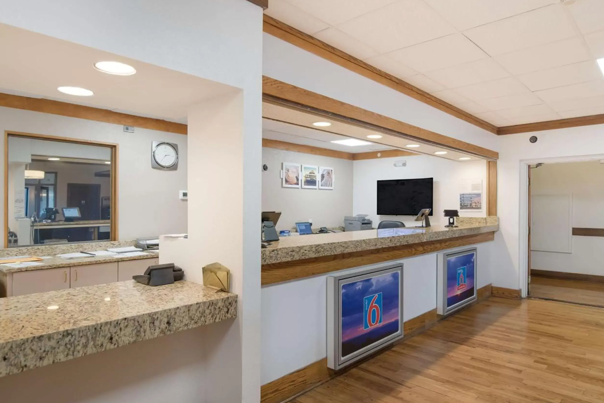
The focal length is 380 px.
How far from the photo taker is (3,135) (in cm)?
393

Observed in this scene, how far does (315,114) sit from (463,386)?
7.79 ft

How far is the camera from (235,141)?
6.96ft

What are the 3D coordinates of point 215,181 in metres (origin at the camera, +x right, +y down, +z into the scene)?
(-0.50, -0.12, 2.25)

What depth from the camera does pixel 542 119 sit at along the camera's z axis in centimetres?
523

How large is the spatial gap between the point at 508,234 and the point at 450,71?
3385 millimetres

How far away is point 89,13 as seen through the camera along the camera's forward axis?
1579mm

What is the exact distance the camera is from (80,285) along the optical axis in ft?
12.7

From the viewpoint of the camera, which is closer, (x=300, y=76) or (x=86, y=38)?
(x=86, y=38)

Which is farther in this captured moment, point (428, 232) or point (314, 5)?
point (428, 232)

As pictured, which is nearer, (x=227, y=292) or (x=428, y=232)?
(x=227, y=292)

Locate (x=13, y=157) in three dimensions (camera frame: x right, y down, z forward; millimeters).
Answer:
(-3012, -456, 4137)

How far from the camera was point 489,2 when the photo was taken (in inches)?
88.7

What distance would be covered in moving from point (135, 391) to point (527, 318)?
14.6 ft

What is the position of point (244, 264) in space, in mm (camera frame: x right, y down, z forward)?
(-310, 345, 2081)

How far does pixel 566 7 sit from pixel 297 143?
4.99 m

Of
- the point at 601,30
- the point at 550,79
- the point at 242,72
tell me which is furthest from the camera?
the point at 550,79

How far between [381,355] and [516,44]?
2.86 meters

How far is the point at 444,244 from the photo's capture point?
179 inches

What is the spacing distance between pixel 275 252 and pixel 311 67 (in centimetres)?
141

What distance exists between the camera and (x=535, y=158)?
547 cm

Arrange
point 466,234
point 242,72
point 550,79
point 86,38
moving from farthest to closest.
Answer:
point 466,234 > point 550,79 > point 242,72 > point 86,38

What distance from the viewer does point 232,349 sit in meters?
2.13
